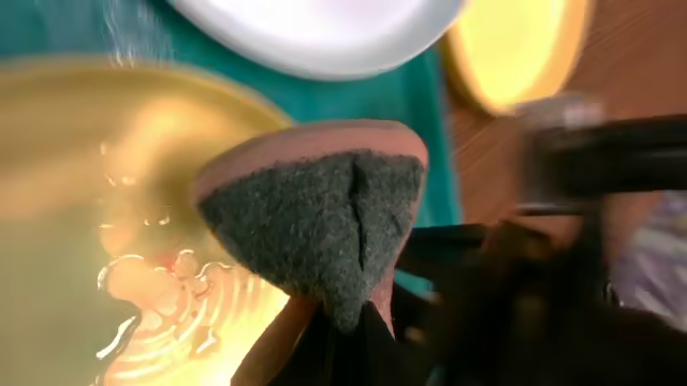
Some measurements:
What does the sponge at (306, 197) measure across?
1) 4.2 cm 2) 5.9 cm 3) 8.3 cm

2) 5.9 cm

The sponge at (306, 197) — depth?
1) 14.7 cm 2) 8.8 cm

2) 8.8 cm

